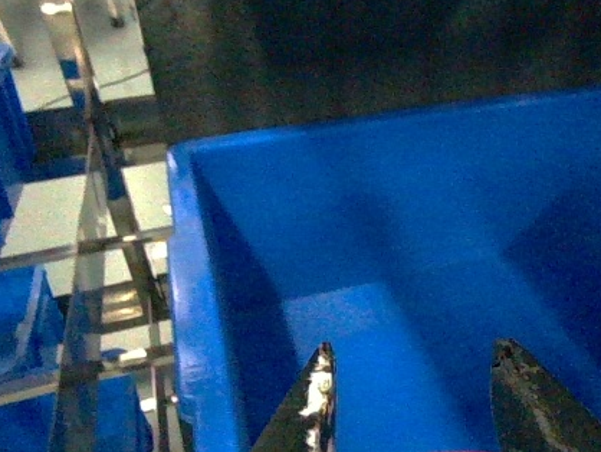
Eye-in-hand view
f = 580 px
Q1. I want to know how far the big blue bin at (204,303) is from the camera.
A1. 29.8 cm

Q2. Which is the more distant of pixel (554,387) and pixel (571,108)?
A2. Pixel (571,108)

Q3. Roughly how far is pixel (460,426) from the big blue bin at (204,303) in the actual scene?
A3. 23.0 cm

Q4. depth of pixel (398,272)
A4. 54.1 cm

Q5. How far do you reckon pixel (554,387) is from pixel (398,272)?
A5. 46.5 cm

